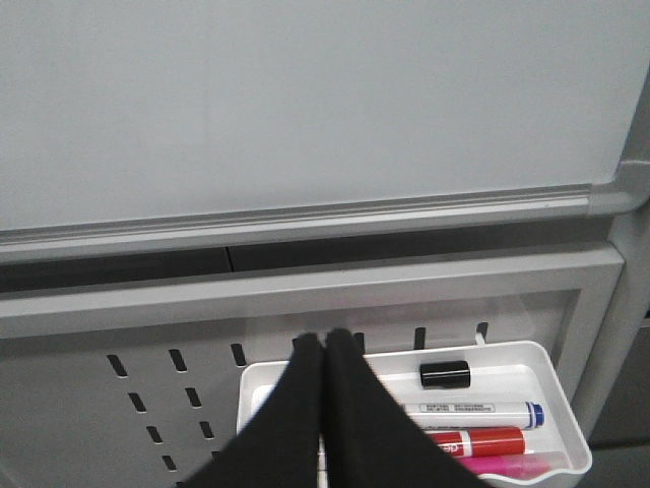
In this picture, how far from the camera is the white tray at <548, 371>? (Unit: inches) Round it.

About 14 in

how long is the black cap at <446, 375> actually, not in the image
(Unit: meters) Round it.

About 0.04 m

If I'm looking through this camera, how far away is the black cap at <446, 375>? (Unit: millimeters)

About 362 mm

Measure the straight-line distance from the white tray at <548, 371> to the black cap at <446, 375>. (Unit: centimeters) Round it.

About 7 cm

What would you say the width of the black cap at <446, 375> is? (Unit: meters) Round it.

About 0.02 m

